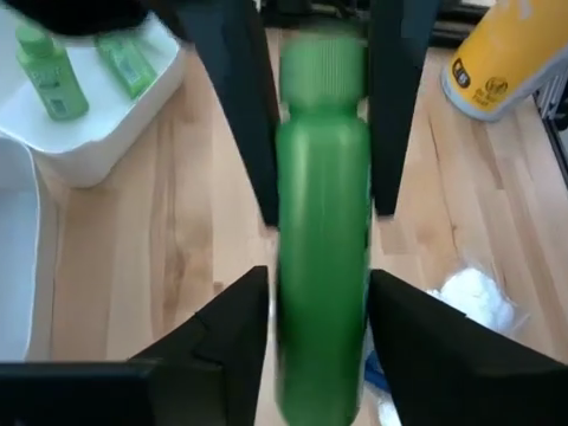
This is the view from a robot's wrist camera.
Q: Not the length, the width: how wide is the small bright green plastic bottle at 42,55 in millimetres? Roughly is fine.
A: About 35 mm, judging by the image.
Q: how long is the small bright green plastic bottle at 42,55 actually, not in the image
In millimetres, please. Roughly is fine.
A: 96 mm or so.
